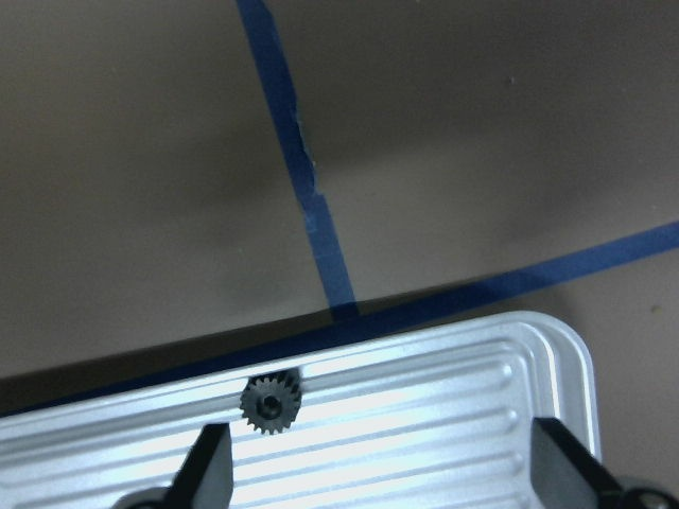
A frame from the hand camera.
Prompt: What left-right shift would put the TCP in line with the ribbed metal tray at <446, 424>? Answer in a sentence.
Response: Compared with the fingertips, the ribbed metal tray at <446, 424> sits off to the side by 1.2 inches right.

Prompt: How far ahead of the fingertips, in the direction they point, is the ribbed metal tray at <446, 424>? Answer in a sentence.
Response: Looking down the gripper's axis, the fingertips are behind the ribbed metal tray at <446, 424> by 1.4 inches.

